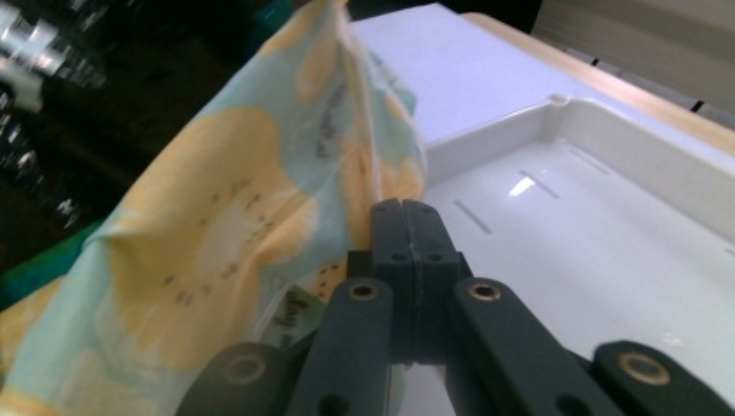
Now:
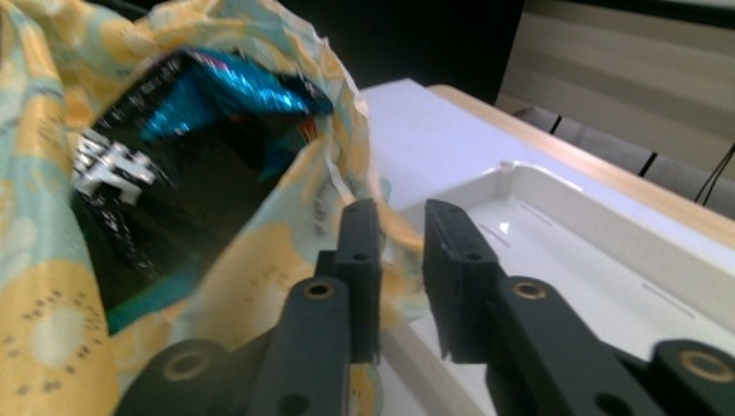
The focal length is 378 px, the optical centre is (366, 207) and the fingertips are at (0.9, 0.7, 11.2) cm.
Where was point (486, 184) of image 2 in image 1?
[530, 123]
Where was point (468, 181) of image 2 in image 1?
[509, 118]
